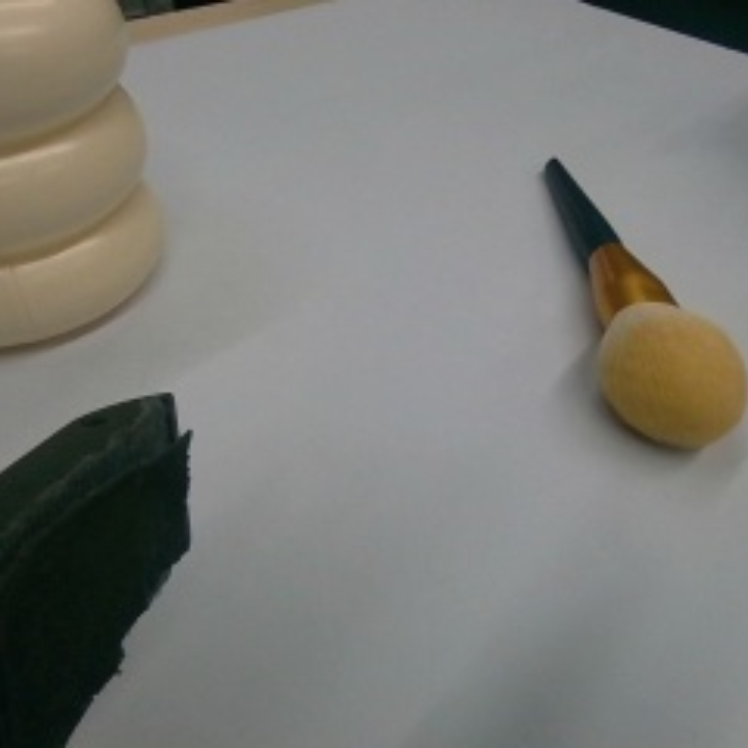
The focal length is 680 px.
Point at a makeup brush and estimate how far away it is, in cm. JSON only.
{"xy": [671, 372], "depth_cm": 20.5}
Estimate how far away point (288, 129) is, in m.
0.35
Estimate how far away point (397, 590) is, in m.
0.18
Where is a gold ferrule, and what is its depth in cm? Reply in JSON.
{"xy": [628, 285], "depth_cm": 25.0}
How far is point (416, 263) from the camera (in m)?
0.28
